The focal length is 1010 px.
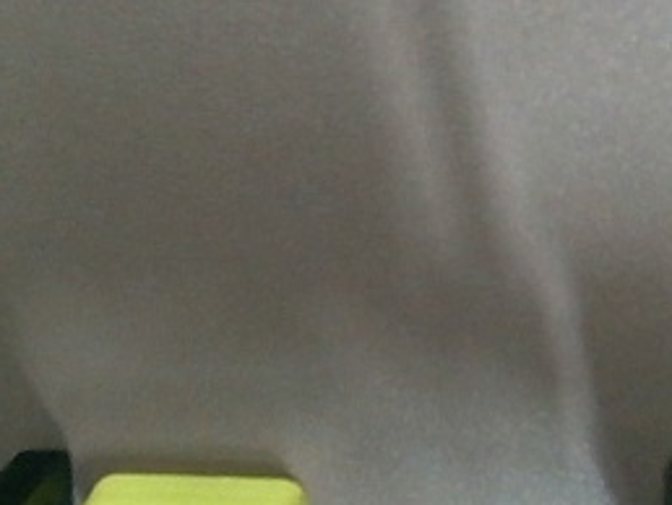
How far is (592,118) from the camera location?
0.427ft

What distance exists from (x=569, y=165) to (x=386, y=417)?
0.04 meters

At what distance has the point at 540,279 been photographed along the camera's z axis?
13.7 cm

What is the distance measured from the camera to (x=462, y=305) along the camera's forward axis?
5.49 inches

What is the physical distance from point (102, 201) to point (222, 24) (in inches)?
1.16

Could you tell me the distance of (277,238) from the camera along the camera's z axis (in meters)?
0.14

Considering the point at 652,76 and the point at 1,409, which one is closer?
the point at 652,76

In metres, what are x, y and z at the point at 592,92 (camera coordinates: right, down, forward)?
(0.034, -0.021, 0.129)

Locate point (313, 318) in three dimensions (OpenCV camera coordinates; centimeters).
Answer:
(-0.3, 0.9, 14.2)

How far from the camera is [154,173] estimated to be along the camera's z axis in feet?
0.46

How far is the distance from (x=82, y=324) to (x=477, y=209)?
0.06 metres

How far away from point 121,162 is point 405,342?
0.150 ft

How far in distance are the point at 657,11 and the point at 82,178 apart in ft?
0.26

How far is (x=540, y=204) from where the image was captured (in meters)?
0.13

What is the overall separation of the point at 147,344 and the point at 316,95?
43mm

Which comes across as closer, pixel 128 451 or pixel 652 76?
pixel 652 76

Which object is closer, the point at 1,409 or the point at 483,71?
the point at 483,71

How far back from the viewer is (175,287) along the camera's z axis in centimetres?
14.3

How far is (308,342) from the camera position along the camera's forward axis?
0.14 meters

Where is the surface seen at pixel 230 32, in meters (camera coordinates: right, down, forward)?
(-0.014, -0.029, 0.132)

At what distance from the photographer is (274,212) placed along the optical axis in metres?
0.14
